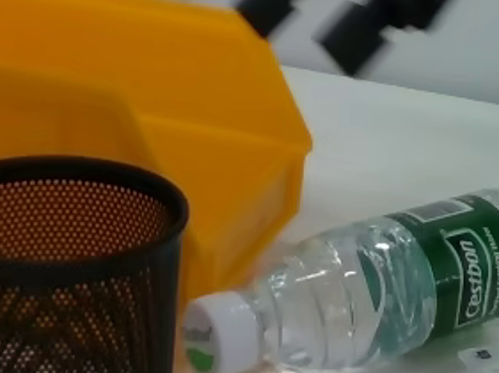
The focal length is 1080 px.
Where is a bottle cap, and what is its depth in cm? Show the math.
Pixel: (221, 322)
Opposite edges: (186, 343), (257, 328)
Apparent size = √((257 − 186)² + (343 − 328)²) = 73 px
Actual size ≈ 2.7 cm
Depth = focal length × actual size ÷ apparent size = 1080 × 2.7 ÷ 73 = 39.9 cm
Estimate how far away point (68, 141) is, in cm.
41.6
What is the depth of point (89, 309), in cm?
31.7
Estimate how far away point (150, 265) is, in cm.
32.5
